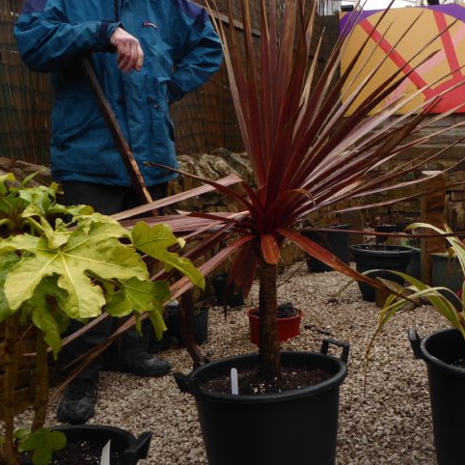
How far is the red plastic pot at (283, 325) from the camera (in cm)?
290.6
